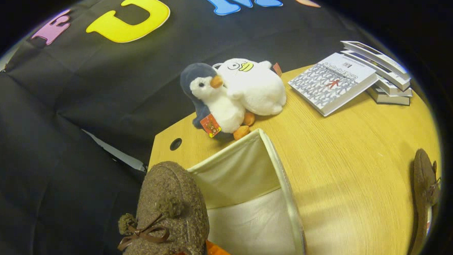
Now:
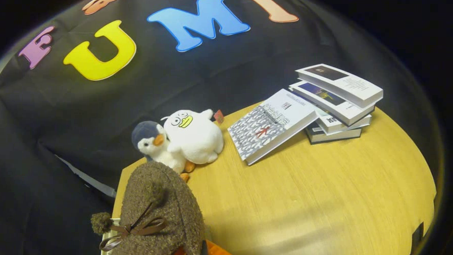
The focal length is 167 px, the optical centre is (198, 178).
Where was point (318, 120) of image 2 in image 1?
[378, 82]
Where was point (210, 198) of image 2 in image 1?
[286, 154]
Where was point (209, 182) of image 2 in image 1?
[279, 135]
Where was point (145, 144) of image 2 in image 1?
[200, 84]
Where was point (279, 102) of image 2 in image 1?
[339, 62]
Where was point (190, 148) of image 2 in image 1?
[253, 94]
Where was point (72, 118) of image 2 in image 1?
[96, 83]
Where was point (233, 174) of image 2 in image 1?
[307, 126]
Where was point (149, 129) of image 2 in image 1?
[203, 69]
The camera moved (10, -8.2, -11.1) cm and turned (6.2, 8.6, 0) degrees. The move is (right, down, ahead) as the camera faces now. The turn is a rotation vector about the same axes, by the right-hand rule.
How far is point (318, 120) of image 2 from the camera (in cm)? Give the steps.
In image 1: (378, 82)
Lens distortion: too large to triangulate
Depth by eye ≈ 32.6 cm
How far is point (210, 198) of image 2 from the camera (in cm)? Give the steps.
In image 1: (286, 154)
Lens distortion: too large to triangulate
Depth by eye ≈ 44.6 cm
